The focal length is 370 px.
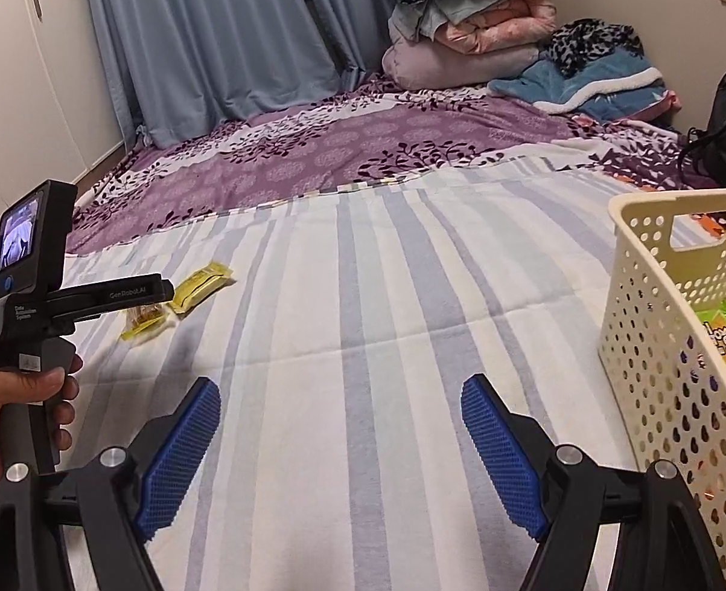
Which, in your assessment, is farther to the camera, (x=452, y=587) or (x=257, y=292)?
(x=257, y=292)

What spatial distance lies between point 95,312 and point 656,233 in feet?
1.154

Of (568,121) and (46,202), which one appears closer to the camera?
(46,202)

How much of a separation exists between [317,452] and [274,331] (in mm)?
121

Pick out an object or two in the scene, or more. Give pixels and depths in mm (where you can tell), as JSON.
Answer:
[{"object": "cream perforated basket", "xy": [698, 365]}, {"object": "blue blanket", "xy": [595, 81], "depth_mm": 782}]

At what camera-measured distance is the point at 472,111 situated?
0.882 meters

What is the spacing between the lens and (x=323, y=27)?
1.148 metres

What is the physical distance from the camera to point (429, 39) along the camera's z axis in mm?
1035

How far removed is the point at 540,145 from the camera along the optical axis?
0.689 metres

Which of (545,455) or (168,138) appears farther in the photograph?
(168,138)

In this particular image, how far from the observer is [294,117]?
117.2 centimetres

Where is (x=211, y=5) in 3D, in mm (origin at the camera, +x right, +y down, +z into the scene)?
(-570, -1120, 1020)

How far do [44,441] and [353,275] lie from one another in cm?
29.0

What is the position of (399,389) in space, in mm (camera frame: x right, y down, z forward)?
(24, 60, 233)

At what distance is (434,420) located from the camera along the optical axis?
8.26 inches

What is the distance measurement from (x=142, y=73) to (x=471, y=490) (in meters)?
1.663

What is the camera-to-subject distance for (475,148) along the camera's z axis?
738mm

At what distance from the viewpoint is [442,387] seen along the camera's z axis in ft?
0.744
